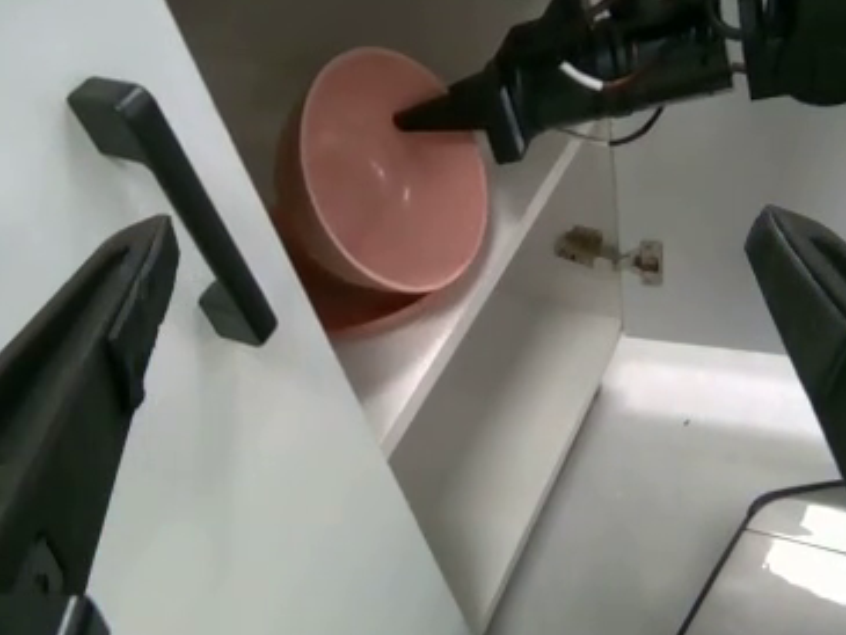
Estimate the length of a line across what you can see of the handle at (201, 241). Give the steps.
True size ≈ 9.7 cm
Edges: (95, 77), (265, 339)
Apparent size = √((265 - 95)² + (339 - 77)²) = 312 px
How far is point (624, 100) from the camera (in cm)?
40.4
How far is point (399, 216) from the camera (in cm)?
46.8
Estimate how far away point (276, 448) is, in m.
0.29
